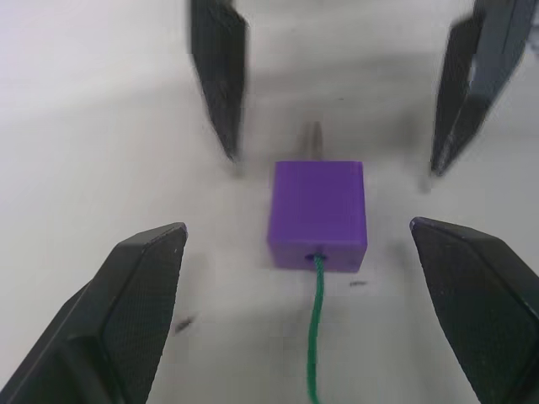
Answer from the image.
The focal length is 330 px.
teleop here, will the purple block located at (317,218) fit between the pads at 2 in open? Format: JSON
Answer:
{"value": true}
